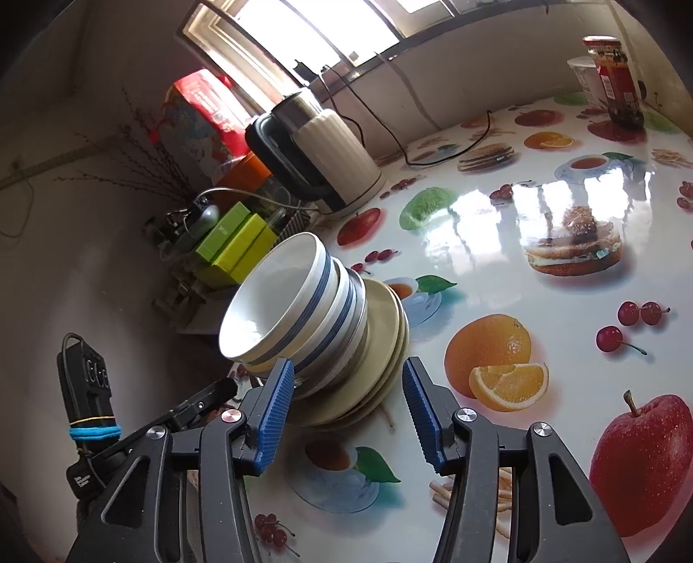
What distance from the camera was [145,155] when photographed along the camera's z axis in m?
0.691

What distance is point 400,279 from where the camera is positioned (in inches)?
10.75

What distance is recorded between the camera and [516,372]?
0.464ft

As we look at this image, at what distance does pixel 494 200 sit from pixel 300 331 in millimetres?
249

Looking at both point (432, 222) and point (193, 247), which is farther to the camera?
point (193, 247)

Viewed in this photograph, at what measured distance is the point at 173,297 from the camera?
36.83 inches

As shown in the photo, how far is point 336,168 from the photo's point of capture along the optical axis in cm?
41.6

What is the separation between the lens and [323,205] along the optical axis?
1.558ft

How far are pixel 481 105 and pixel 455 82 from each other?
0.072 metres

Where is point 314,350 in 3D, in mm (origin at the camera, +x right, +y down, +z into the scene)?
(-19, 35, 162)

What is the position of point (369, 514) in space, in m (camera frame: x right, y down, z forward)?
(0.016, 0.152, 0.137)

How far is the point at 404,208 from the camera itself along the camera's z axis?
1.172 feet

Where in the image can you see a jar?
[615, 78]

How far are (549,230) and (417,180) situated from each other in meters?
0.252

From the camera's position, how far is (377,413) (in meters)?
0.192

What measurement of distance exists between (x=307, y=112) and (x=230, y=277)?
1.174 feet

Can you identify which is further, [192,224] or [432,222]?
[192,224]

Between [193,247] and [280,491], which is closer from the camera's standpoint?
[280,491]
